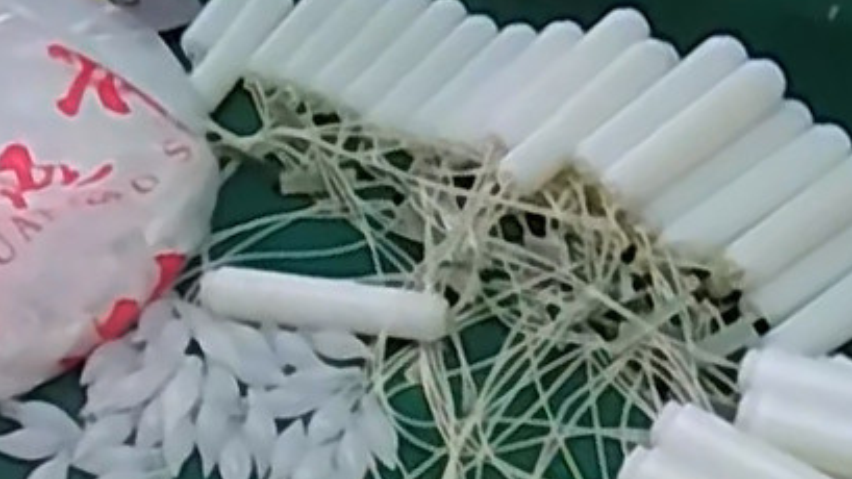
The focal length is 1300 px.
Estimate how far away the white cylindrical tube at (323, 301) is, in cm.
47.6
